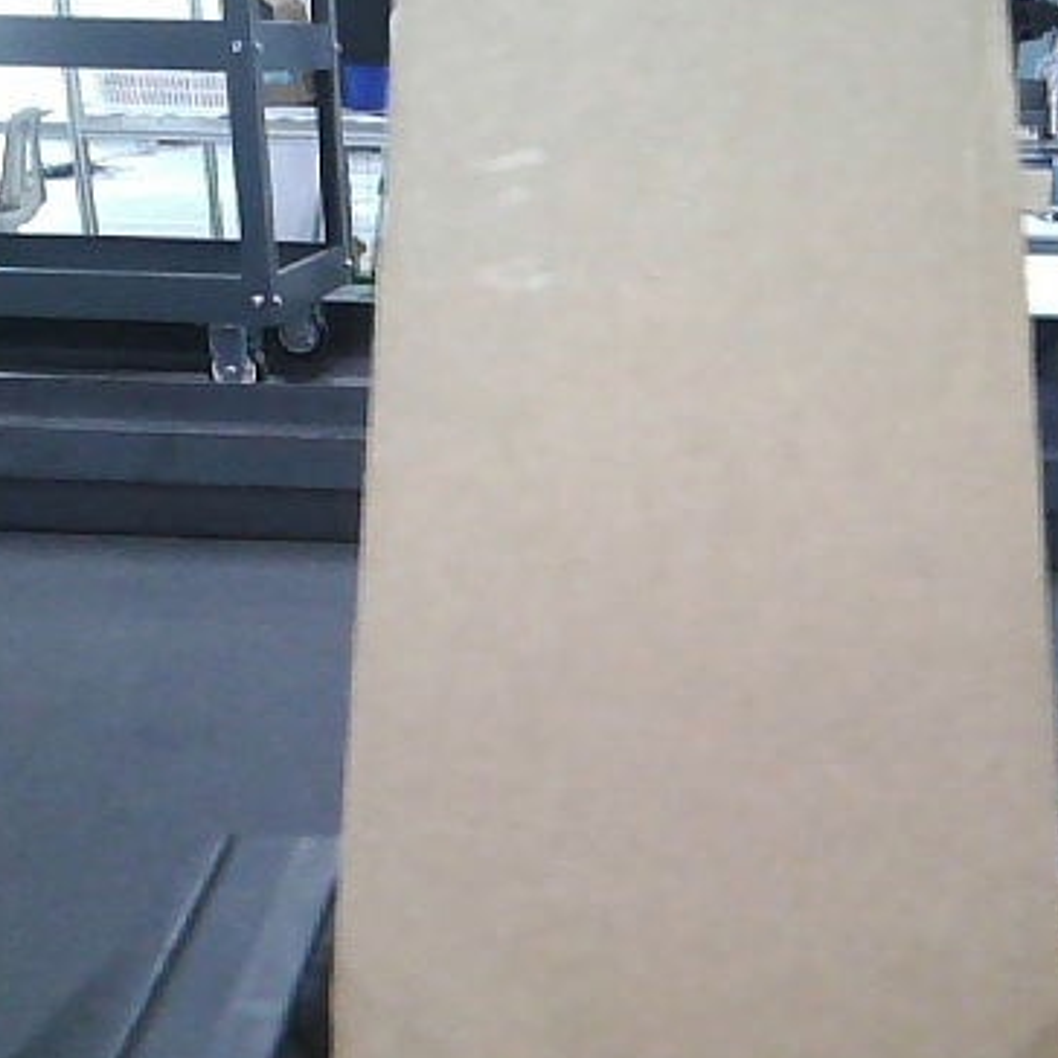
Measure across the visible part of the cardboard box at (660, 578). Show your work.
Physical span ~ 4.5 cm
Edge pixels: (358, 578), (1047, 578)
Span in the image = 1047 - 358 = 689 px
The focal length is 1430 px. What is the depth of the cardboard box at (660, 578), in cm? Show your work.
Distance from the camera = focal length * physical span / span in the image = 1430 * 4.5 / 689 = 9.3 cm
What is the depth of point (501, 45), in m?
0.098
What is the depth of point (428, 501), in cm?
9.4
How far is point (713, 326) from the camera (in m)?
0.095
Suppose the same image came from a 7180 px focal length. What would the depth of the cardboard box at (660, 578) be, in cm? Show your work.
Distance from the camera = focal length * physical span / span in the image = 7180 * 4.5 / 689 = 46.9 cm
